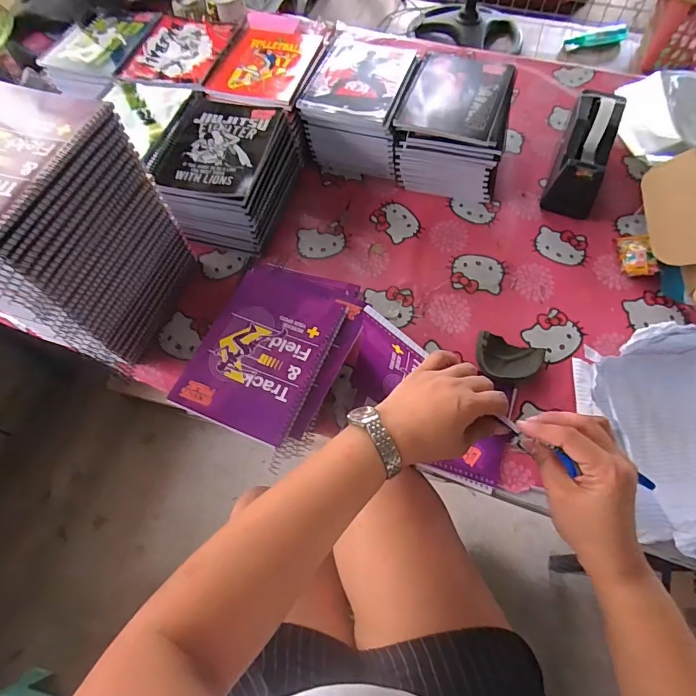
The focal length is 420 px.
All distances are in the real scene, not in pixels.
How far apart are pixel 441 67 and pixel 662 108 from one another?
1.302 feet

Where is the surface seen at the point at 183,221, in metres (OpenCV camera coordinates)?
(-0.235, -0.182, 0.605)

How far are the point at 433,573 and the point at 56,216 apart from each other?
1.718 feet

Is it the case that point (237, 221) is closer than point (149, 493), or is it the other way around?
point (237, 221)

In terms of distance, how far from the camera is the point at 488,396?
38.2 cm

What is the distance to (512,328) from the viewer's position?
61.4 cm

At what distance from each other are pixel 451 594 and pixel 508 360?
30.1 cm

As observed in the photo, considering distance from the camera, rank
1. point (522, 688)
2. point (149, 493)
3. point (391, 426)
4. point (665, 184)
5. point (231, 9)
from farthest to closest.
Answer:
point (149, 493), point (231, 9), point (665, 184), point (522, 688), point (391, 426)

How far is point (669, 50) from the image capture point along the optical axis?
132.9 centimetres

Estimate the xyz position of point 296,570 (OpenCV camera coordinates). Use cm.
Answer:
(-3.9, 16.7, 31.6)

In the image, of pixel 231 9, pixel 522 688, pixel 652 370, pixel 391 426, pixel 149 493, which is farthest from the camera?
pixel 149 493

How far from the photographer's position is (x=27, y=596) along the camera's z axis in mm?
1122

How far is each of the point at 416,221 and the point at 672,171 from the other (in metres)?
0.38

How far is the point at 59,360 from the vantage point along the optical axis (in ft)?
4.75

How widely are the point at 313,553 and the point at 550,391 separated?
394 mm

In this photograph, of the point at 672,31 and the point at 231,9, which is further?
the point at 672,31

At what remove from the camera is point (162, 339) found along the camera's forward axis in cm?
61.4

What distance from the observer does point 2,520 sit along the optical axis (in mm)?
1126

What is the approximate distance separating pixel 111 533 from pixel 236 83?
3.786 feet

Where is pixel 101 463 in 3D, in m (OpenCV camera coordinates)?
(-0.723, 0.339, 1.238)

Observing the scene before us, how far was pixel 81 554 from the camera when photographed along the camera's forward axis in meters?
1.11

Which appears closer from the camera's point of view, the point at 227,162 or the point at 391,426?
the point at 391,426

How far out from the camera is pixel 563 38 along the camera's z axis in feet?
4.92
